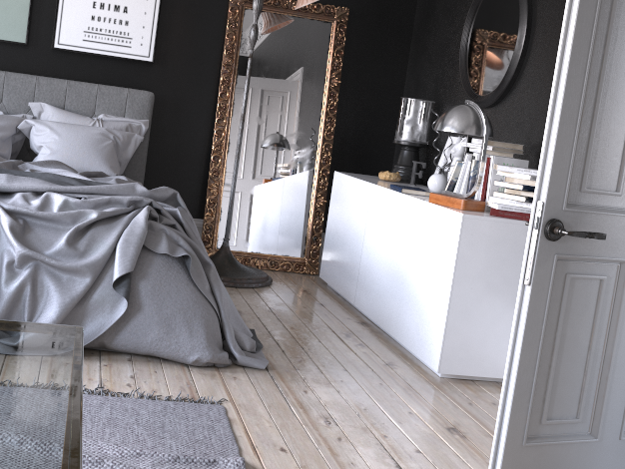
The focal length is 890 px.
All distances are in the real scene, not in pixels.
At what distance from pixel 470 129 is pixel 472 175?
1.48 feet

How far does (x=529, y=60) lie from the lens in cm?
541

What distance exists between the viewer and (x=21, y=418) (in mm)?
1808

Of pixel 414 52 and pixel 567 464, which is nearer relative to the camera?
pixel 567 464

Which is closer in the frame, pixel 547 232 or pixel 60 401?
pixel 60 401

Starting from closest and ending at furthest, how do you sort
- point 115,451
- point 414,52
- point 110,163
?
point 115,451, point 110,163, point 414,52

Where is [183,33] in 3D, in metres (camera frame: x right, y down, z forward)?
(-1.02, -1.59, 6.91)

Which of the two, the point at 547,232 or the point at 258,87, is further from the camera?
the point at 258,87

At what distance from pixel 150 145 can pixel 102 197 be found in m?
2.44

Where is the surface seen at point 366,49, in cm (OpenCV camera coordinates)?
(45, -153, 730)

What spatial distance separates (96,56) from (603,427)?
4829mm

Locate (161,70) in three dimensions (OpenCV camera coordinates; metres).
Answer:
(-1.20, -1.30, 6.92)

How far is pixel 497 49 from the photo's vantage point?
5.77 meters

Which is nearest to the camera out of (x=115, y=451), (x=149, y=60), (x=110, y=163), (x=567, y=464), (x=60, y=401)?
(x=60, y=401)

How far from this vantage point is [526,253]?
313cm

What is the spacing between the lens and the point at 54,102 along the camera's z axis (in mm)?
6587

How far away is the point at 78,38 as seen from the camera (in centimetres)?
667

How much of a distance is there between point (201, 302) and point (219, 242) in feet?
8.87

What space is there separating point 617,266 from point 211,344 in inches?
75.2

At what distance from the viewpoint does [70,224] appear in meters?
4.31

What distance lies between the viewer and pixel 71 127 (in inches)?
245

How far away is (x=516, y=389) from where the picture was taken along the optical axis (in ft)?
10.4

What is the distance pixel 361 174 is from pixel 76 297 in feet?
12.3
